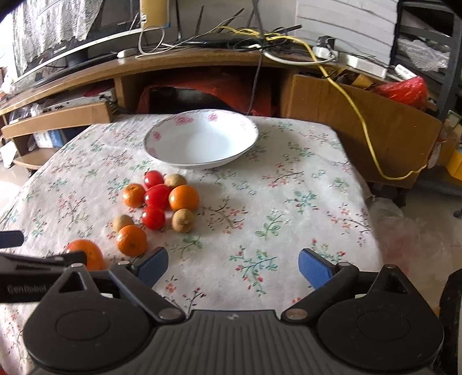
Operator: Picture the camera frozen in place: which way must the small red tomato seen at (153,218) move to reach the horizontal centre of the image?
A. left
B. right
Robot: B
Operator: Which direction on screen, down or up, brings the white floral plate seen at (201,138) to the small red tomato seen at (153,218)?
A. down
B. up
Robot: A
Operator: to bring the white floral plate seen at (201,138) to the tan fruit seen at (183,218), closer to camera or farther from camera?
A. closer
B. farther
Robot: A
